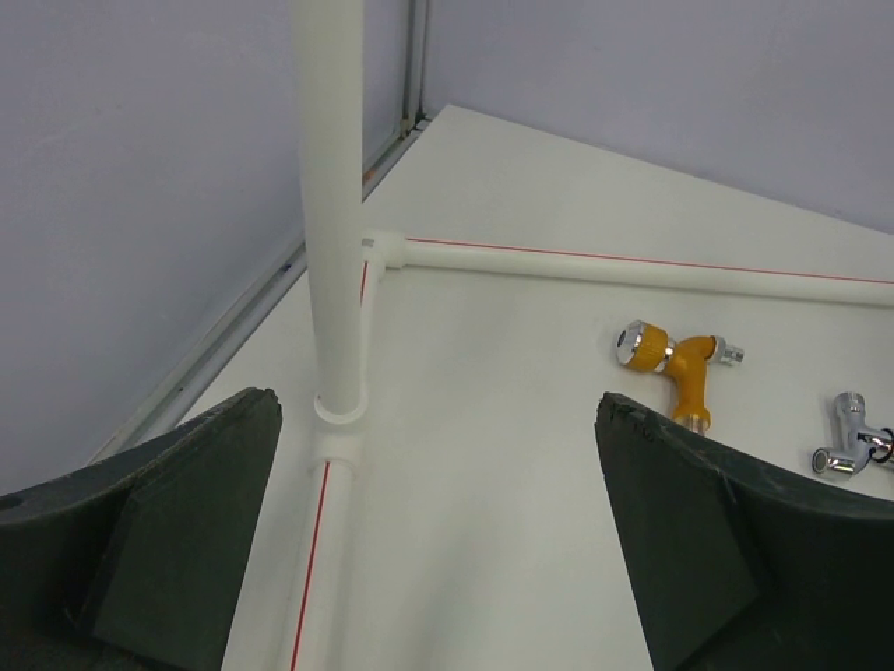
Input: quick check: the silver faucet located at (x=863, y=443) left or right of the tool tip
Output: right
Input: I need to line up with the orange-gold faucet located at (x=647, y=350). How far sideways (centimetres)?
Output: right by 16.1 centimetres
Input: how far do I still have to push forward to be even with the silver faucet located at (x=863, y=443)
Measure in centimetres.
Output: about 11.4 centimetres
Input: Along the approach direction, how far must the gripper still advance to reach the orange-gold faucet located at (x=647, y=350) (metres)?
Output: about 0.184 metres
